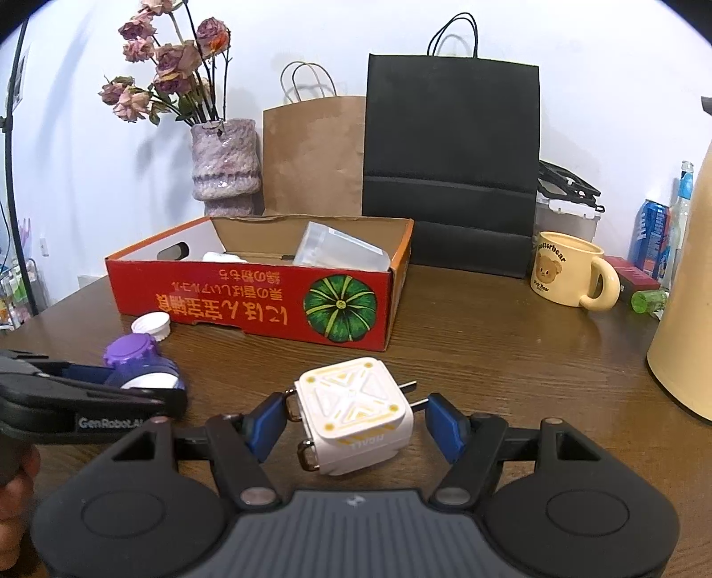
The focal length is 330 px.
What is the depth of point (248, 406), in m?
0.212
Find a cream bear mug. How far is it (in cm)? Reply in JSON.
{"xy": [572, 276], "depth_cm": 34.8}
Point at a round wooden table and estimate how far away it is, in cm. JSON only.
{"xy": [512, 356], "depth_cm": 26.9}
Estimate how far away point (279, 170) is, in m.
0.544
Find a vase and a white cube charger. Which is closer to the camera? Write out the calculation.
Vase: pixel (225, 165), depth ≈ 50.2 cm
White cube charger: pixel (354, 411), depth ≈ 11.9 cm
Depths: 11.9 < 50.2
Closer to the camera: white cube charger
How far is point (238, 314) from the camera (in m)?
0.286
